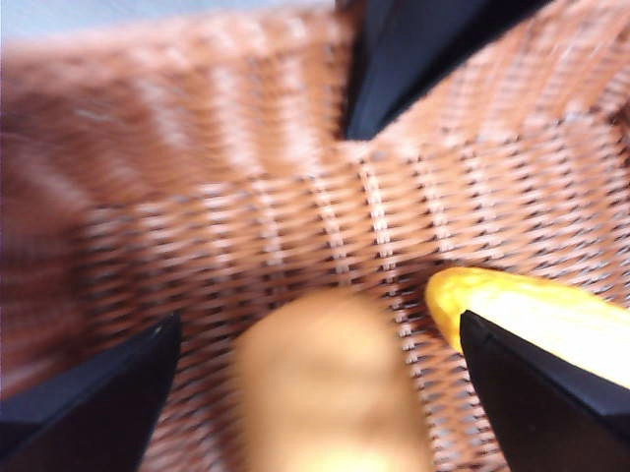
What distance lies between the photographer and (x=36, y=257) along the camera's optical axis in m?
0.166

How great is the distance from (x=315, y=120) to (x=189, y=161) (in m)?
0.052

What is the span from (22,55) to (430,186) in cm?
15.2

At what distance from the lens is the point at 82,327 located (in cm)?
17.5

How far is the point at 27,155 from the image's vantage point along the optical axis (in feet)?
0.501

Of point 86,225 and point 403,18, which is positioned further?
point 86,225

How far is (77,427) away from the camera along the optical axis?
0.275ft

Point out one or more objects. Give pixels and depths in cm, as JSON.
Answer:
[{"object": "yellow vegetable", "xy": [532, 315], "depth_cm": 16.4}, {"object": "potato", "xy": [330, 394], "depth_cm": 13.4}]

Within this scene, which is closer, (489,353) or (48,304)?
(489,353)

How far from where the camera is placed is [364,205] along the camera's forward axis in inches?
7.60

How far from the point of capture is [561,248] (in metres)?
0.197

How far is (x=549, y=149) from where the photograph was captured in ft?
0.665

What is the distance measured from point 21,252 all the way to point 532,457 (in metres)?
0.171

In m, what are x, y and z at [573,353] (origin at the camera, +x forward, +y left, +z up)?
(0.162, -0.091, -0.042)

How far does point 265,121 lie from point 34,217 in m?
0.092

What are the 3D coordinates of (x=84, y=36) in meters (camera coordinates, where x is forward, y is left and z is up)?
(0.122, 0.065, 0.054)

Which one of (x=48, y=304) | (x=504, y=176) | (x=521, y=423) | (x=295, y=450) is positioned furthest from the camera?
(x=504, y=176)

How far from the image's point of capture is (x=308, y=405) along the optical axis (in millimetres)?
133
